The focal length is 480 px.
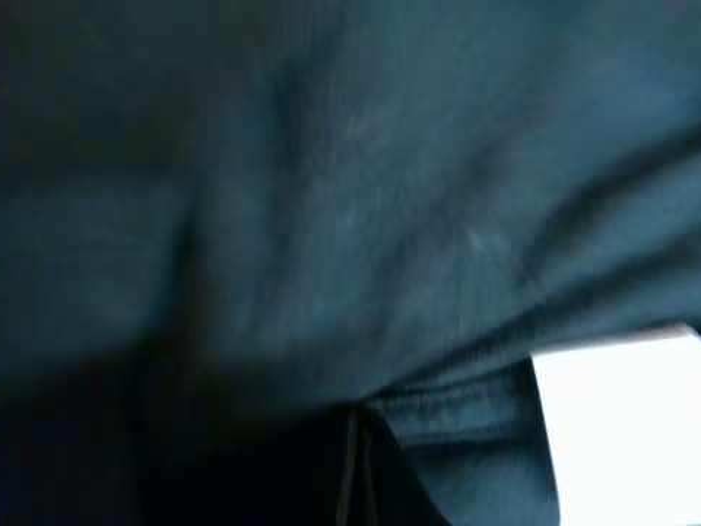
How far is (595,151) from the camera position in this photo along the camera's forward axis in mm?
100

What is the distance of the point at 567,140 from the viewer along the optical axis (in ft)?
0.326

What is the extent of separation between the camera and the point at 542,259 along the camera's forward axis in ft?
0.313

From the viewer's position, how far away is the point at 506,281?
95 mm

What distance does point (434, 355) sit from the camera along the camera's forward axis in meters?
0.093

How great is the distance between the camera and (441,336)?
93 millimetres

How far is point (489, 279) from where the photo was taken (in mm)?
95

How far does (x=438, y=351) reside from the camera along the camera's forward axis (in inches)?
3.66
